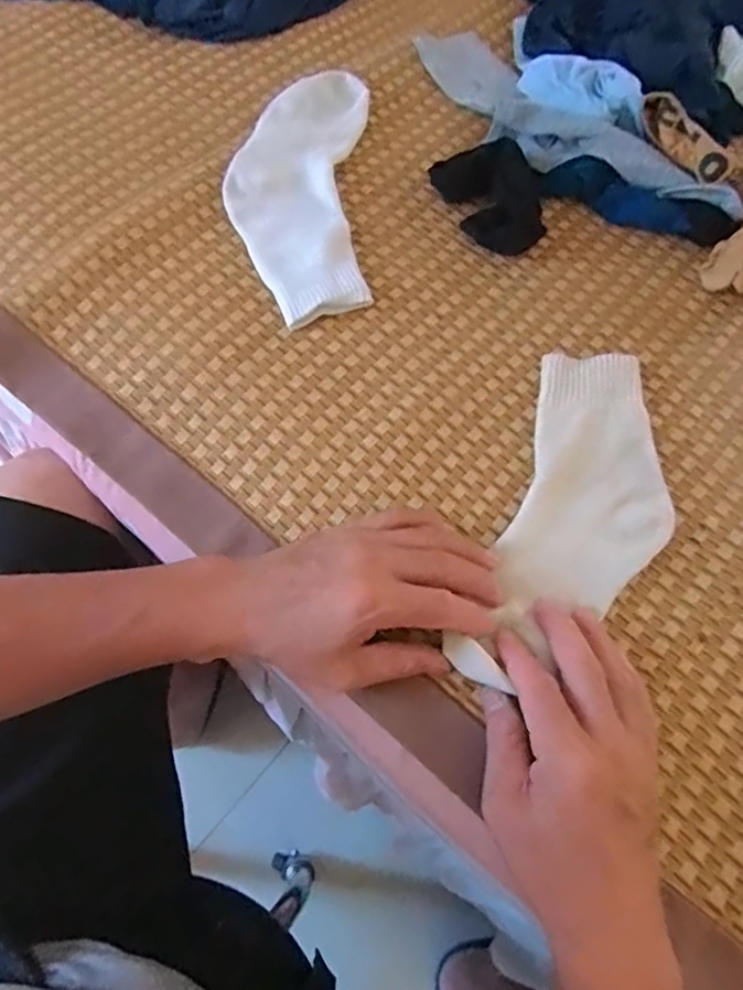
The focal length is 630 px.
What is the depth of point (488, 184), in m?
0.52
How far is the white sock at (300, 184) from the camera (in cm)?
53.4
